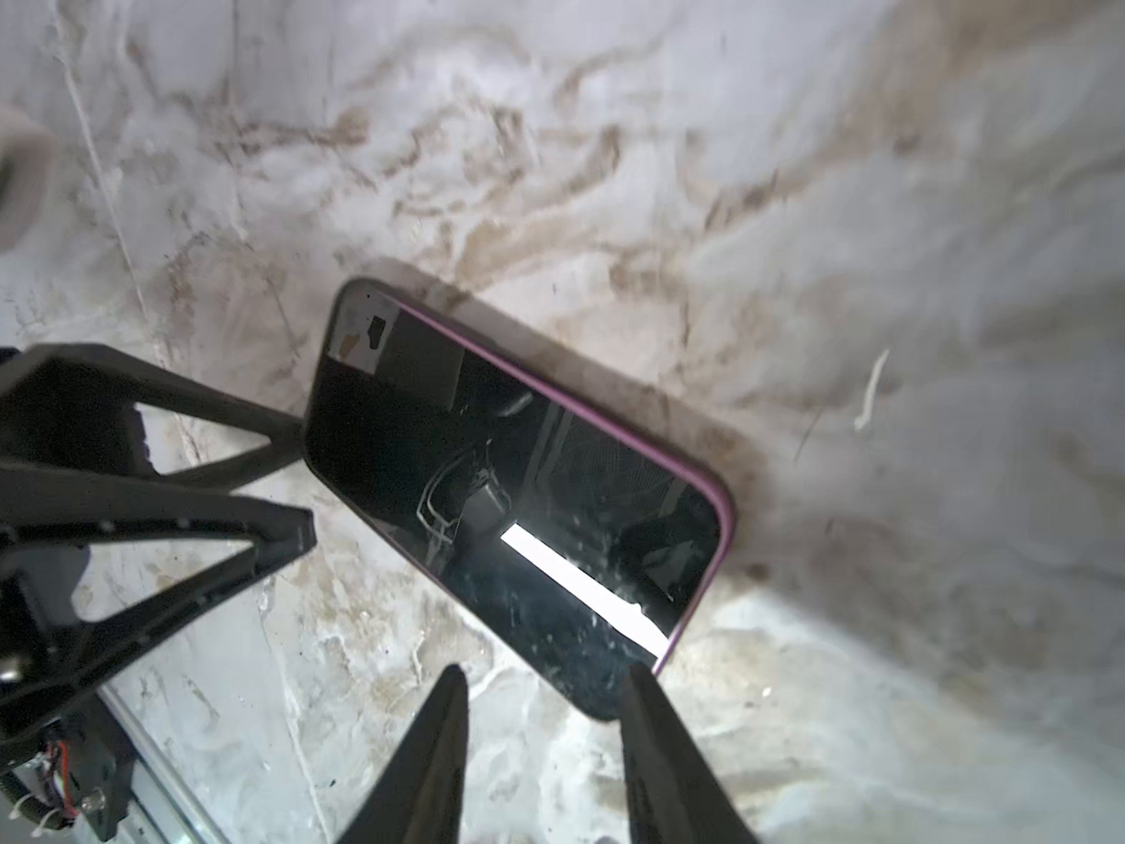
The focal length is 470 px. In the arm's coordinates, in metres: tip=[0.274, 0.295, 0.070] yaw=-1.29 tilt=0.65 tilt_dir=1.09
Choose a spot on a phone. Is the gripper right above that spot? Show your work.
Phone: at (566, 525)
Going straight down, the gripper lands at: (616, 605)
Error right in the picture ~ -0.014 m
Error up in the picture ~ 0.020 m
Picture right, in the arm's axes = (cos(yaw), sin(yaw)) = (cos(-1.29), sin(-1.29)) = (0.277, -0.961)
Picture up, in the arm's axes = (-sin(yaw), cos(yaw)) = (0.961, 0.277)
Move = error right * picture right + error up * picture up = -0.014 * (0.277, -0.961) + 0.020 * (0.961, 0.277) = (0.015, 0.019) m
Target = tip + move = (0.274, 0.295) + (0.015, 0.019) = (0.289, 0.314) m
Distance to move = sqrt(0.015**2 + 0.019**2) = 0.024 m
Lined up (within 0.02 m)? 0.024 >= 0.02, so no
